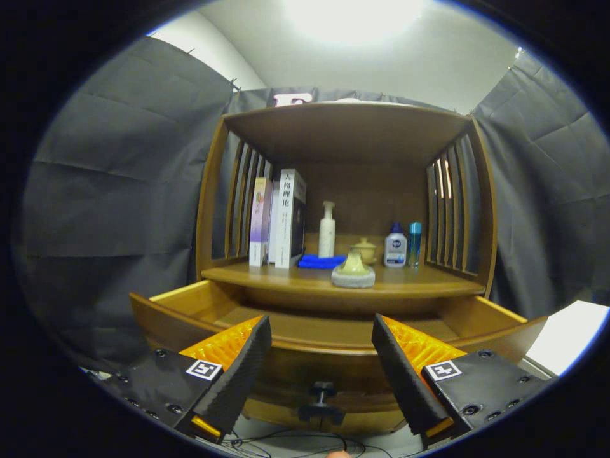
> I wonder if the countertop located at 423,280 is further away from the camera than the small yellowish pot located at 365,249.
no
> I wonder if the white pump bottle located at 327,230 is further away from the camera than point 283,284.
yes
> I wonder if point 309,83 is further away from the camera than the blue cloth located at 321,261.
yes
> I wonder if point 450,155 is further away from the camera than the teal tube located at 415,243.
no
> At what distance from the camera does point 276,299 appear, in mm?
Somewhere near 451mm.
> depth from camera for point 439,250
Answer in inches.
The camera is 18.9in from point 439,250.
